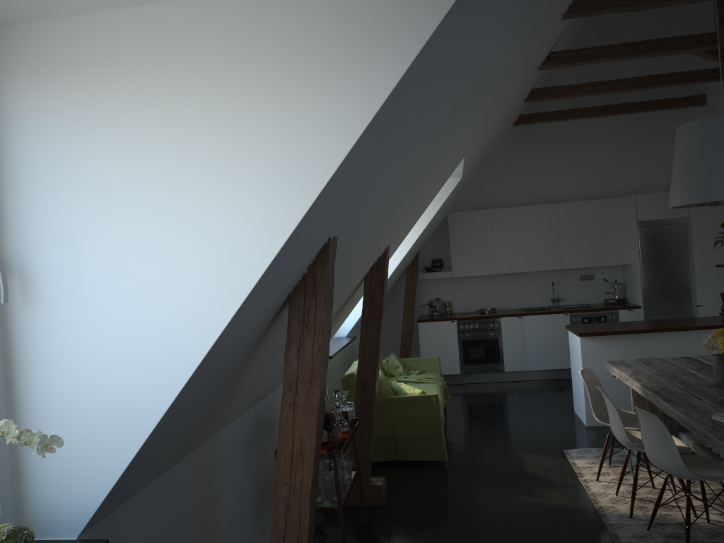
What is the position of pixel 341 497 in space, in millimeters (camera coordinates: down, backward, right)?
(1300, -3607, -116)

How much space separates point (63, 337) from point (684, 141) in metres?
3.66

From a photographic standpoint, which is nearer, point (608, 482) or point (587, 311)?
point (608, 482)

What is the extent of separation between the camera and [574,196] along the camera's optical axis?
8961 mm

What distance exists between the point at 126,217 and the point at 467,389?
6.83 meters

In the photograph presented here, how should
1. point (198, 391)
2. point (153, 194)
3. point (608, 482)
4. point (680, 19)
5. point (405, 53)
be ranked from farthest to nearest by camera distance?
point (680, 19), point (608, 482), point (198, 391), point (153, 194), point (405, 53)

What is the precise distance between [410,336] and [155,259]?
6.99m

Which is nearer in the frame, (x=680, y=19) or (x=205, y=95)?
(x=205, y=95)

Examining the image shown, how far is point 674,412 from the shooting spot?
355cm

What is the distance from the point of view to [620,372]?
4707 mm

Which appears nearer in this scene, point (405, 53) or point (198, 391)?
point (405, 53)

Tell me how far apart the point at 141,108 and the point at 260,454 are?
8.14 ft

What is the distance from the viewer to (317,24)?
6.03ft

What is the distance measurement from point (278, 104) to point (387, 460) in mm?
4129

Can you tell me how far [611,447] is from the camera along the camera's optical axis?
4890mm

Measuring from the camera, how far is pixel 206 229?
1900mm

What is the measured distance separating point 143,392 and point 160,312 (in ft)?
0.83

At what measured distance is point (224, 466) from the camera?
10.6 ft

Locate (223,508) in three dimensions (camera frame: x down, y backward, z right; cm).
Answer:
(120, -317, -70)

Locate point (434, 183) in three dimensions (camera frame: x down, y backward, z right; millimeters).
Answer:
(-642, -4573, 529)

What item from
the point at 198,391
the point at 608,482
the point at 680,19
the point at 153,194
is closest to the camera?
the point at 153,194

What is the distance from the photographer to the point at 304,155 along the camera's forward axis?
1.85 metres

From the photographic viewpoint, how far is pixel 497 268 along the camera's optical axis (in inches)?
342
